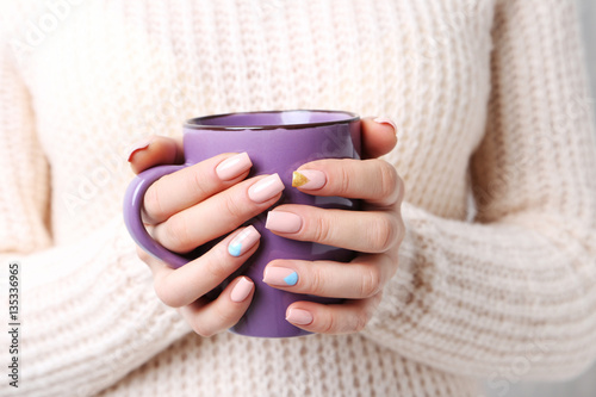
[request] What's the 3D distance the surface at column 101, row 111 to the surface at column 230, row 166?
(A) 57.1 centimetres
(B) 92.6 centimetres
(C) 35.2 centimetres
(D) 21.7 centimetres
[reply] (D) 21.7 centimetres
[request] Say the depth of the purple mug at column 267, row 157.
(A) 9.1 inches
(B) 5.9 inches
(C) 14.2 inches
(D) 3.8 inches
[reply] (C) 14.2 inches
